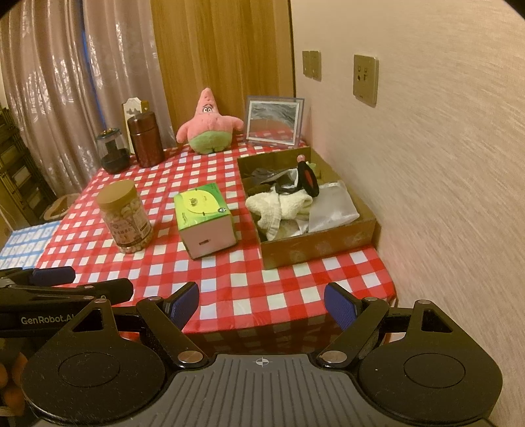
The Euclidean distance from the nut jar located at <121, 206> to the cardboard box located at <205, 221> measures 18.6 cm.
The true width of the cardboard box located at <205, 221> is 9.5 cm.
